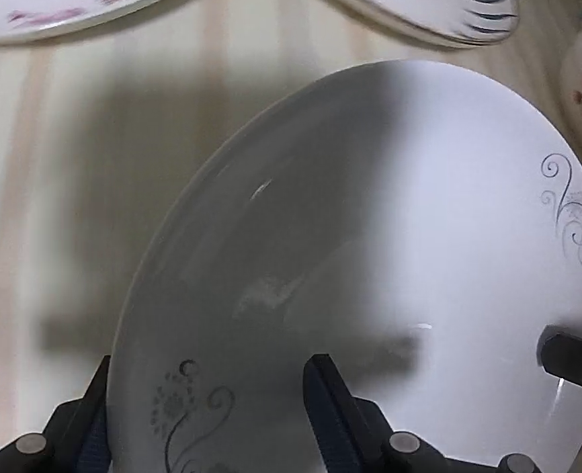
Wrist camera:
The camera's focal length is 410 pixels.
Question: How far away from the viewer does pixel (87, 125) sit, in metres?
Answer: It's 0.178 m away.

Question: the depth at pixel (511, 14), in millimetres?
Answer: It's about 271 mm away.

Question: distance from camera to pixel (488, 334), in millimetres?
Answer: The depth is 163 mm.

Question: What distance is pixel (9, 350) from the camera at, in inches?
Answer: Roughly 5.8 in from the viewpoint.

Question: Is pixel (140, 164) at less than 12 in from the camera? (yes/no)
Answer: Yes

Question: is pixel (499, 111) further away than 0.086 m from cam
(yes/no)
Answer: Yes

